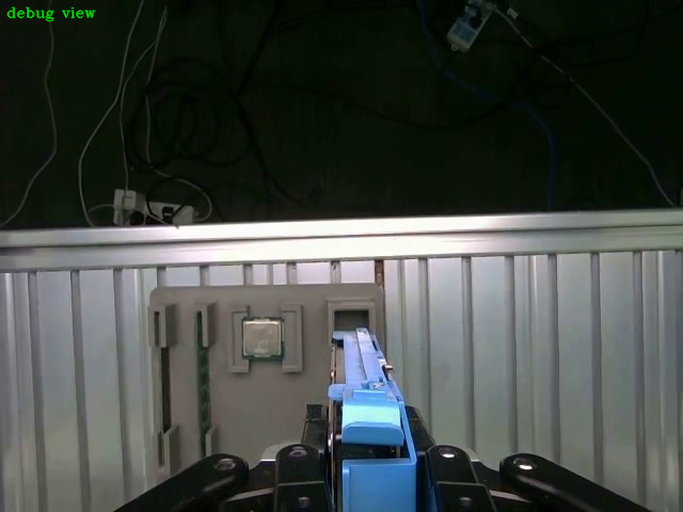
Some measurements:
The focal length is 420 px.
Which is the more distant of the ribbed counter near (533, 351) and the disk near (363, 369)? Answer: the ribbed counter
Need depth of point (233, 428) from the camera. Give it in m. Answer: 0.379 m
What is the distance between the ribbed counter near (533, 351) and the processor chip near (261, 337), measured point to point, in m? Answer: 0.249 m
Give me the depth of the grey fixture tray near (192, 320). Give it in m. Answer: 0.374 m
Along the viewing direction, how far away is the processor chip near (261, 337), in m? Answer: 0.365 m
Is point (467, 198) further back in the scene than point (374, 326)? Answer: yes
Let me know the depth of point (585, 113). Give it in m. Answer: 1.228 m
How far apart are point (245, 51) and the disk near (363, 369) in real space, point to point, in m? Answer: 1.248 m
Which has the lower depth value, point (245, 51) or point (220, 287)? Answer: point (220, 287)
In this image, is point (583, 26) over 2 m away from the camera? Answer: no
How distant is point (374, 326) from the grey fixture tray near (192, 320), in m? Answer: 0.162 m
